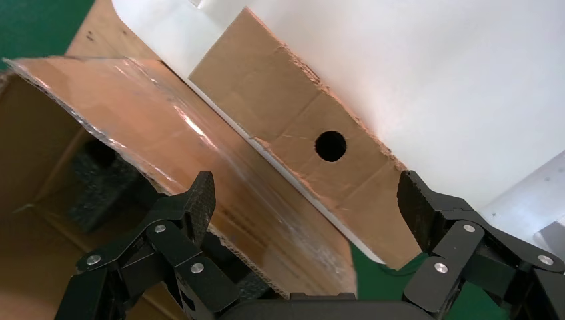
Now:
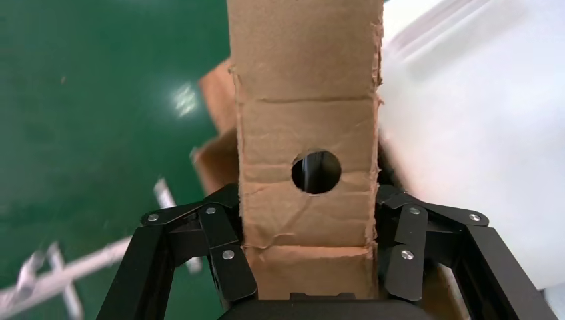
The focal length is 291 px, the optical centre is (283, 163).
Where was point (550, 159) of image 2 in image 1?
[423, 83]
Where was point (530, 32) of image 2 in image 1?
out of view
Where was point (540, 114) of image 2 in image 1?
[394, 30]
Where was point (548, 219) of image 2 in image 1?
[441, 154]
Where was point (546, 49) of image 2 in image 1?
out of view
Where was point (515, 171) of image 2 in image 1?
[391, 111]
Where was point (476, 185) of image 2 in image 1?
hidden
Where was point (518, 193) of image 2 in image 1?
[402, 135]
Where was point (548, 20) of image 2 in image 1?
out of view
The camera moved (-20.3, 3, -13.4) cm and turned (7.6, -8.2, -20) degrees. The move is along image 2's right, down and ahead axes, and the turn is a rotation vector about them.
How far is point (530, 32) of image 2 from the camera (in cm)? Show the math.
In image 1: out of view, so can't triangulate
Estimated depth ≈ 47.0 cm
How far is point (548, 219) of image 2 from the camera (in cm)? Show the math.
In image 1: (441, 154)
Lens distortion: small
Without the rotation = (441, 154) rotated by (-7.6, 8.2, 20) degrees = (488, 262)
Shift in x = 488 - 548 = -60 px
Pixels from centre = 488 - 283 = 205 px
Depth = (focal length × move right - pixels from centre × move ahead) / shift = (291 × (-20.3) - 205 × (-13.4)) / (-60) = (-5907.3 - (-2747)) / (-60) = -3160.3 / (-60) = 52.7 cm
